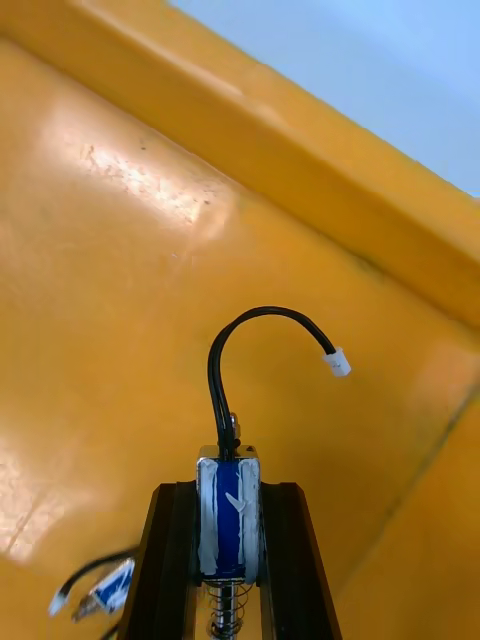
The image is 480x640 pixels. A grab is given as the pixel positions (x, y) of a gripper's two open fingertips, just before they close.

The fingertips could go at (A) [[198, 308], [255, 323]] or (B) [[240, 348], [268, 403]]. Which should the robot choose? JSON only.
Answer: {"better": "A", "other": "misses"}

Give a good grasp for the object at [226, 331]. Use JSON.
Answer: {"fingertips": [[219, 299], [251, 353]]}

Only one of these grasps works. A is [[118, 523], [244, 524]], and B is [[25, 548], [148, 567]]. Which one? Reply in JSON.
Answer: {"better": "B", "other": "misses"}

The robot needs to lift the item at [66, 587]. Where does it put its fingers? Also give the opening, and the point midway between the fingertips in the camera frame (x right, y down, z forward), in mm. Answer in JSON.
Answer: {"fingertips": [[69, 511], [102, 606]], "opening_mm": 51, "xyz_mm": [-69, 120, 187]}

